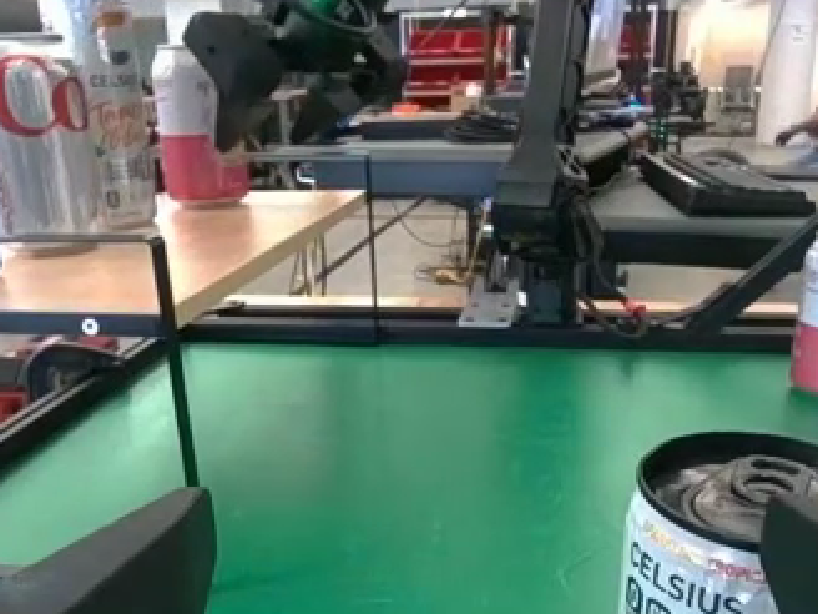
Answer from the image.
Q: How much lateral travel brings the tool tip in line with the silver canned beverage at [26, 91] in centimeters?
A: Left: 22.7 cm.
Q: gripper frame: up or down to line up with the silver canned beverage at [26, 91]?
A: Up.
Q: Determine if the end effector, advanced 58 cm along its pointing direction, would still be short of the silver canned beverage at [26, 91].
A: No.
